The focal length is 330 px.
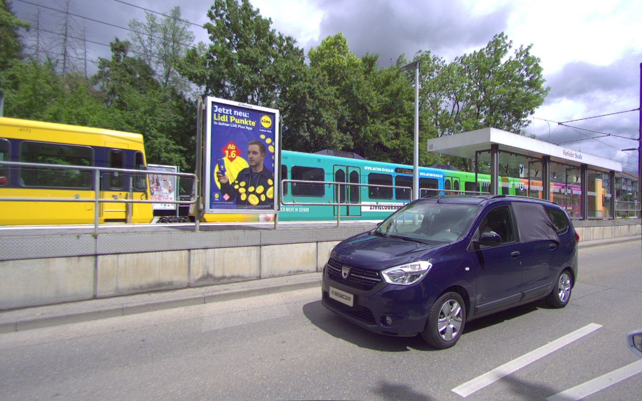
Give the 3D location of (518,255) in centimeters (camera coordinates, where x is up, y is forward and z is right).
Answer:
(-66, 431, 254)

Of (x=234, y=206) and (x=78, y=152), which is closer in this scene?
(x=234, y=206)

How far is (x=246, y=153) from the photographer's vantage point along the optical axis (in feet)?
18.9

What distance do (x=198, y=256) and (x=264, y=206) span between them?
139cm

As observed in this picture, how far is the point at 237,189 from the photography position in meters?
5.72

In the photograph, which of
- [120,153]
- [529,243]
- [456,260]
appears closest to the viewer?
[456,260]

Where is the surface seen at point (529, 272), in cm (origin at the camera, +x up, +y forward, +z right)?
(-89, 441, 276)

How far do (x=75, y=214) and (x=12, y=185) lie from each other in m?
1.44

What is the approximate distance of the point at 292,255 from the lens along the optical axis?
6.16 metres

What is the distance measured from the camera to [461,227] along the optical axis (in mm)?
5296

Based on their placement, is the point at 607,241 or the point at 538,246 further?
the point at 607,241

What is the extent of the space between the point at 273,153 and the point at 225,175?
0.98 meters

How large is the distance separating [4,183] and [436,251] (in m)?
10.1

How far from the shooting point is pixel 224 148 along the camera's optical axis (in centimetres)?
559

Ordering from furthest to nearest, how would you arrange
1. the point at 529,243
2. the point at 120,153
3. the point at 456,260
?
the point at 120,153
the point at 529,243
the point at 456,260

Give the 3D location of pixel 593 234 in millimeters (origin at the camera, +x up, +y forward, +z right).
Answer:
(-1390, 14890, 12225)

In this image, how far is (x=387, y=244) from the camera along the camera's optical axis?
175 inches

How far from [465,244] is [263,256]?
3422mm

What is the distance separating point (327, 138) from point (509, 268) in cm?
1625

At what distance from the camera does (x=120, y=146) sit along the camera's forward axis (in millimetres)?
9442

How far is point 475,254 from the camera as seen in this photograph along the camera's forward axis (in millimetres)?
3744

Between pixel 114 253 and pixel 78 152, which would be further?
pixel 78 152

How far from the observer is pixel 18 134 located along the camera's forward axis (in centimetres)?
818
